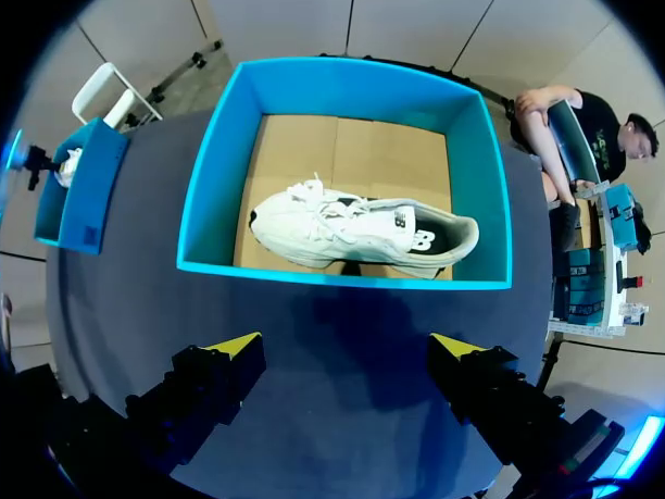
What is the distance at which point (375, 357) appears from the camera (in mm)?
326

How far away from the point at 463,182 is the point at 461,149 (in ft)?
0.201

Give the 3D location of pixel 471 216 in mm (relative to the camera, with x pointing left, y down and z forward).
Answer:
(-207, -50, 297)

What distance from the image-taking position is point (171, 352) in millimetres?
316

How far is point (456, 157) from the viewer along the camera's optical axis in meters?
0.334

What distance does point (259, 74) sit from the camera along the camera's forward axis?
260 mm

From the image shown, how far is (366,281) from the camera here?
20.2 cm

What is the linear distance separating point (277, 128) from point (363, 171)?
174mm

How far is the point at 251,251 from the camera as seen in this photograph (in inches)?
13.31

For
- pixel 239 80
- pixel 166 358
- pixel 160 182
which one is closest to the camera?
pixel 239 80

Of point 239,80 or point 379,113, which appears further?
point 379,113

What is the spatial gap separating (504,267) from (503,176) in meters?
0.118

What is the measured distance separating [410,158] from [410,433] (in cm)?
50.8

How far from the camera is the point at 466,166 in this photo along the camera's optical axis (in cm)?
30.6

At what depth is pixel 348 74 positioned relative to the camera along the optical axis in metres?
0.263

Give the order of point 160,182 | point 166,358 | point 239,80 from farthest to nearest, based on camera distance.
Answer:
point 160,182 > point 166,358 > point 239,80

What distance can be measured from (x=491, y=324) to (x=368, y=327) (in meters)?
0.241

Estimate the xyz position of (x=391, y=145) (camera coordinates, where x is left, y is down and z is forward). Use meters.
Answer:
(-0.102, -0.185, 0.366)

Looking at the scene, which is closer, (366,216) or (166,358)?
(366,216)

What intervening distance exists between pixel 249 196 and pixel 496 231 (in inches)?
14.35

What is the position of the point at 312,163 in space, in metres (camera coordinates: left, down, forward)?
(0.034, -0.141, 0.358)

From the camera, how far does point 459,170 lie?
0.331 meters

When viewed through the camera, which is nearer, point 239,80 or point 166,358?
point 239,80
